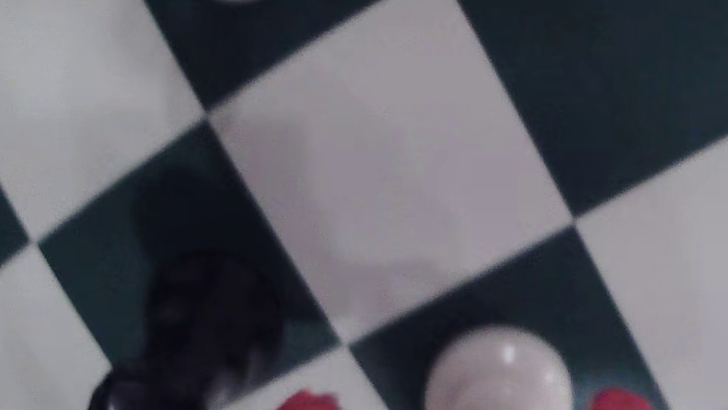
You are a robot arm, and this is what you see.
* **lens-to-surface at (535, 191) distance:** 119 millimetres
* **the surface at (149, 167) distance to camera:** 126 millimetres
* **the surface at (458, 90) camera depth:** 116 millimetres
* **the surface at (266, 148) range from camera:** 122 millimetres
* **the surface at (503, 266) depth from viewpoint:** 122 millimetres
